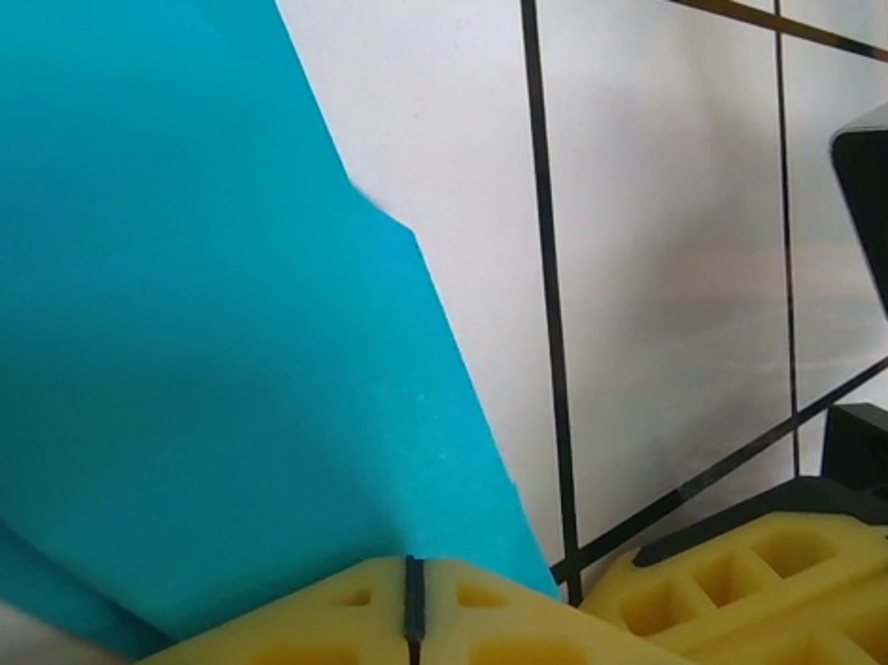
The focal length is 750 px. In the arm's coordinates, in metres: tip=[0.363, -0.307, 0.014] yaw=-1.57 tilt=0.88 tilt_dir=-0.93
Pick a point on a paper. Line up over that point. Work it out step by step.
Paper: at (127, 242)
Going straight down, the gripper lands at: (391, 585)
Offset right in the picture ≈ -0.036 m
Offset up in the picture ≈ 0.041 m
Picture right, in the arm's axes = (cos(yaw), sin(yaw)) = (cos(-1.57), sin(-1.57)) = (0.001, -1.000)
Picture up, in the arm's axes = (-sin(yaw), cos(yaw)) = (1.000, 0.001)
Move = offset right * picture right + offset up * picture up = -0.036 * (0.001, -1.000) + 0.041 * (1.000, 0.001) = (0.041, 0.036) m
Goal = tip + move = (0.363, -0.307) + (0.041, 0.036) = (0.404, -0.271) m
Distance to move = sqrt(0.041^2 + 0.036^2) = 0.055 m
Lined up to begin with (within 0.02 m)? 0.055 >= 0.02, so no
